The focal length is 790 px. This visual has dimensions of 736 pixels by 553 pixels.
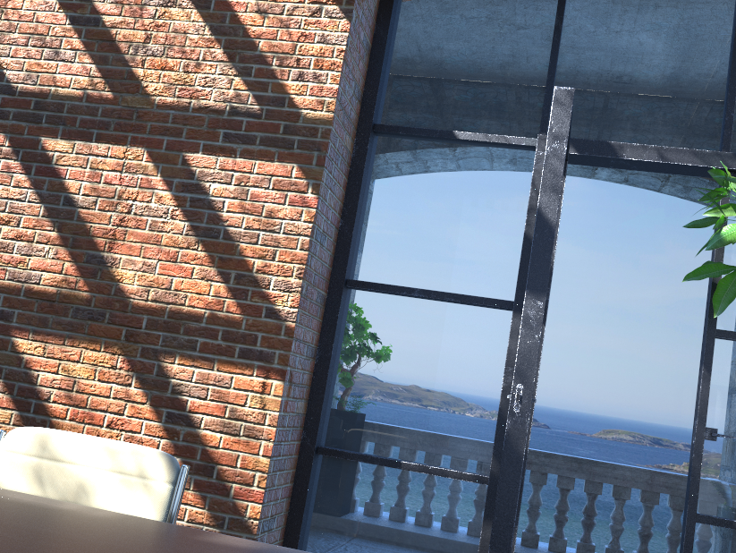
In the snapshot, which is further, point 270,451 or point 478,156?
point 478,156

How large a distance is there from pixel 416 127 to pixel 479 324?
3.48 feet

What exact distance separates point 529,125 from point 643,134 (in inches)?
21.7

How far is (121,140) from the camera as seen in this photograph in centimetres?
389

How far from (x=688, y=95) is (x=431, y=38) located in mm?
1328

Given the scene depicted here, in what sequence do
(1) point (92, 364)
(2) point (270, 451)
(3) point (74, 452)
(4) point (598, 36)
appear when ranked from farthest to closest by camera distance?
(4) point (598, 36), (1) point (92, 364), (2) point (270, 451), (3) point (74, 452)

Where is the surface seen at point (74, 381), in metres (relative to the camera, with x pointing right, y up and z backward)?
(-1.35, -0.49, -3.71)

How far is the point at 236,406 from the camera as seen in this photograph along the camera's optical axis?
11.5 ft

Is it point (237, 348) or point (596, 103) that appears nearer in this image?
point (237, 348)

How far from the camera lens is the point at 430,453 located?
12.3 ft

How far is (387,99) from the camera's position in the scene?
415 cm

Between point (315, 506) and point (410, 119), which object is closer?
point (315, 506)

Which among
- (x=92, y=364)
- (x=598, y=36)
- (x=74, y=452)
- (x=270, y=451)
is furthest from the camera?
(x=598, y=36)

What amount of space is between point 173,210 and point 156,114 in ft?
1.63

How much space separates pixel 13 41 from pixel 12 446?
2746 millimetres

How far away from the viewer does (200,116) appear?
3.83 meters

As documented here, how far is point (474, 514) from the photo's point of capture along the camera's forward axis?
367 cm

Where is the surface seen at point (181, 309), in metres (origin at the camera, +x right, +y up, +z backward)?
(-0.85, -0.15, -3.66)

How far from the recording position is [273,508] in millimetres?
3557

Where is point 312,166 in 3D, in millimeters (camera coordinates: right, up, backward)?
(-253, 501, -3652)

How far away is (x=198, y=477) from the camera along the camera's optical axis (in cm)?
349

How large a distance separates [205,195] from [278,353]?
0.83 m

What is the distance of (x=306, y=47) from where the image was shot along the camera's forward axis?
12.4ft
